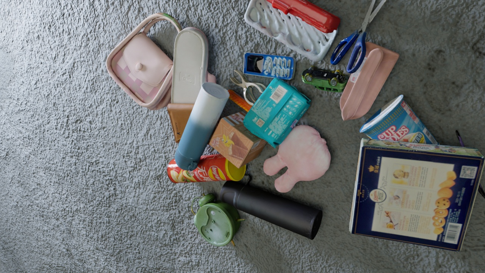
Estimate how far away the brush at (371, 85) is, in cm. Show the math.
Edge pixels: (380, 46), (344, 120)
True span across the view ≈ 15.4 cm
Apparent span = sqrt((380 - 344)^2 + (120 - 46)^2) = 82 px
Focal length ≈ 350 px
Depth = focal length * true span / apparent span = 350 * 15.4 / 82 = 65.7 cm
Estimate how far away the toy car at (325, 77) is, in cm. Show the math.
Edge pixels: (301, 75), (347, 82)
True span across the view ≈ 9.3 cm
Apparent span = sqrt((347 - 301)^2 + (82 - 75)^2) = 47 px
Depth = focal length * true span / apparent span = 350 * 9.3 / 47 = 69.3 cm
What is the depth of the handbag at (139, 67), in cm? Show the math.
Edge pixels: (156, 13), (155, 109)
True span across the view ≈ 25.1 cm
Apparent span = sqrt((156 - 155)^2 + (109 - 13)^2) = 96 px
Depth = focal length * true span / apparent span = 350 * 25.1 / 96 = 91.5 cm
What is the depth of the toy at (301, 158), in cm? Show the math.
Edge pixels: (265, 174), (320, 136)
True span across the view ≈ 14.7 cm
Apparent span = sqrt((320 - 265)^2 + (174 - 136)^2) = 67 px
Depth = focal length * true span / apparent span = 350 * 14.7 / 67 = 76.8 cm
